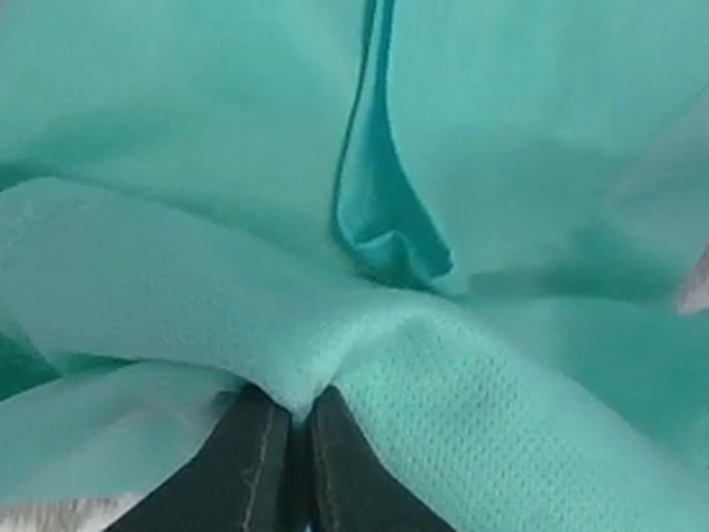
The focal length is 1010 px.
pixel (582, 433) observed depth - 7.1 in
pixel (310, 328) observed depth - 5.7 in
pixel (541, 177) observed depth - 11.8 in
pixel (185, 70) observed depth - 9.4 in
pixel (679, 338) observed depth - 9.9 in
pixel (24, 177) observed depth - 8.8 in
